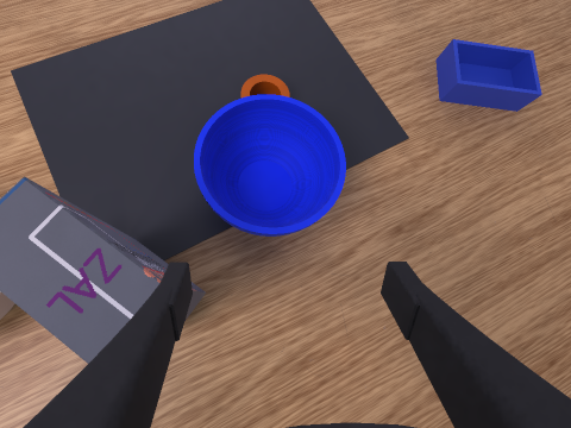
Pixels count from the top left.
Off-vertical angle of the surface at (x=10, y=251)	90 degrees
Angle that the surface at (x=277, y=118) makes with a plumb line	18 degrees
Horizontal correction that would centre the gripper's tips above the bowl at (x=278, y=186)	0.099 metres
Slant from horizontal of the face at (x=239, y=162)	42 degrees
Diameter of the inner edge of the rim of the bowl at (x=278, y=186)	0.111 metres
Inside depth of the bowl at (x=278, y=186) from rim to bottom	0.056 metres
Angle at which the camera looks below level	72 degrees
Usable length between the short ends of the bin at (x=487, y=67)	0.085 metres
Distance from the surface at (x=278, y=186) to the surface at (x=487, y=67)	0.299 metres
